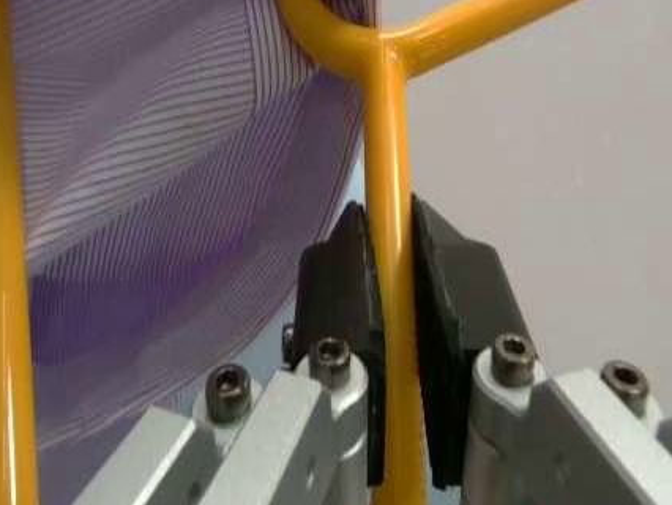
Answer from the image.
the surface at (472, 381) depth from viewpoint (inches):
3
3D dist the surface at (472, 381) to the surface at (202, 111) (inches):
4
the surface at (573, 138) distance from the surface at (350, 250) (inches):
20
